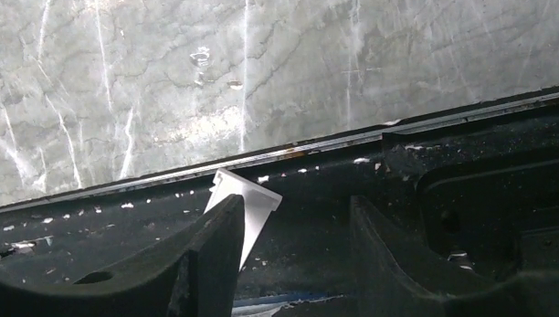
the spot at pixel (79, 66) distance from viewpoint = 14.7 centimetres
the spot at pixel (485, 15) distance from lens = 11.3 centimetres
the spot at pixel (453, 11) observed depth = 11.5 centimetres
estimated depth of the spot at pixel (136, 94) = 14.8 centimetres
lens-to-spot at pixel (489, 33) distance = 11.6 centimetres
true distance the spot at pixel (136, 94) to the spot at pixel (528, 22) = 13.3 centimetres
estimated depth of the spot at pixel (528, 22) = 11.2 centimetres
